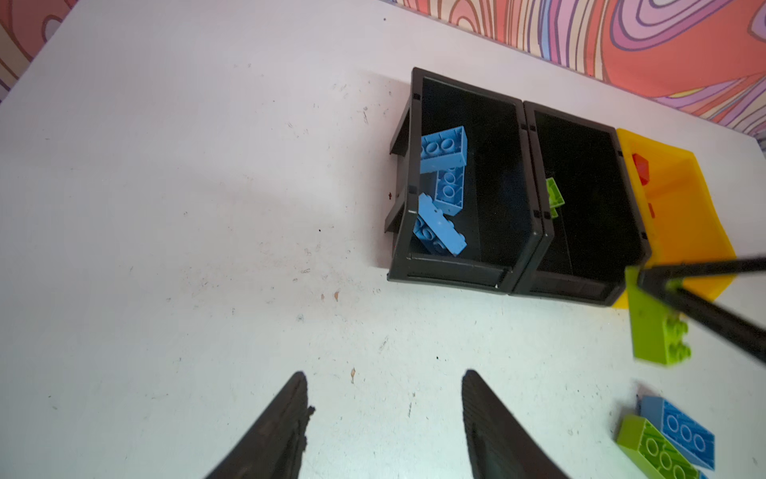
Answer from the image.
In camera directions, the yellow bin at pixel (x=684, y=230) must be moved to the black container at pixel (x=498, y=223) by 241 millimetres left, 6 millimetres up and 47 millimetres back.
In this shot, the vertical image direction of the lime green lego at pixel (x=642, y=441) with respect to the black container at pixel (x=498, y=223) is down.
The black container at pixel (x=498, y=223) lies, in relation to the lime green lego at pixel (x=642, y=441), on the left side of it in the image.
